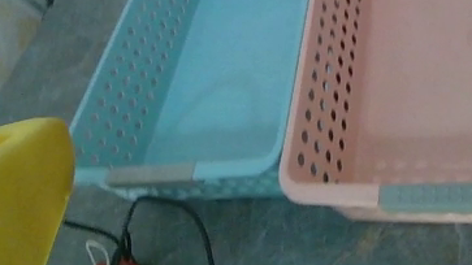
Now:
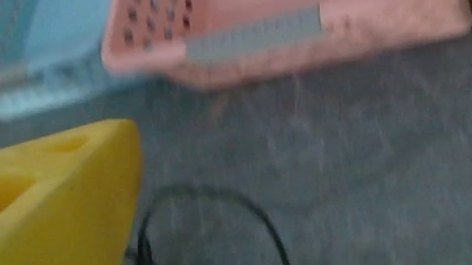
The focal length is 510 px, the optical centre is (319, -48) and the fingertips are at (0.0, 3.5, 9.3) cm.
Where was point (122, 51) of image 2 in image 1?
[300, 180]
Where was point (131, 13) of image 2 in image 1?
[304, 135]
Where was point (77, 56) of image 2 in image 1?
[251, 173]
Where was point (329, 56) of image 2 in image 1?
out of view
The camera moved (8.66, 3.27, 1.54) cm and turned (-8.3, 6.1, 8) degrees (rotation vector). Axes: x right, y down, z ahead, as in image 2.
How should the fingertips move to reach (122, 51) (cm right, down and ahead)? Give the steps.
In image 1: (300, 180)
Lens distortion: small
Without the rotation = (300, 180) rotated by (8.3, -6.1, -8) degrees = (273, 102)
Parallax in x = 273 − 122 = 151 px
Pixels from centre = 273 − 319 = -46 px
Depth = (focal length × move right − pixels from centre × move ahead) ÷ parallax = (510 × 8.66 − (-46) × 1.54) ÷ 151 = (4416.6 − (-70.84)) ÷ 151 = 4487.44 ÷ 151 = 29.7 cm
Right of the camera = (x − centre x) × depth ÷ focal length = (122 − 319) × 29.7 ÷ 510 = -11.5 cm
Down from the camera = (y − centre y) × depth ÷ focal length = (51 − (-48)) × 29.7 ÷ 510 = 5.8 cm
From the fingertips = (right, down, depth) − fingertips = (-11.5, 5.8, 29.7) − (0.0, 3.5, 9.3) = (-11.5, 2.3, 20.4) cm
Between the fingers? no
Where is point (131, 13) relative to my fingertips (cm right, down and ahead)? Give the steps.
In image 1: (304, 135)
Lens distortion: small
Without the rotation = (304, 135) rotated by (8.3, -6.1, -8) degrees = (271, 60)
Parallax in x = 271 − 131 = 140 px
Pixels from centre = 271 − 319 = -48 px
Depth = (focal length × move right − pixels from centre × move ahead) ÷ parallax = (510 × 8.66 − (-48) × 1.54) ÷ 140 = (4416.6 − (-73.92)) ÷ 140 = 4490.52 ÷ 140 = 32.1 cm
Right of the camera = (x − centre x) × depth ÷ focal length = (131 − 319) × 32.1 ÷ 510 = -11.8 cm
Down from the camera = (y − centre y) × depth ÷ focal length = (13 − (-48)) × 32.1 ÷ 510 = 3.8 cm
From the fingertips = (right, down, depth) − fingertips = (-11.8, 3.8, 32.1) − (0.0, 3.5, 9.3) = (-11.8, 0.3, 22.8) cm
Between the fingers? no
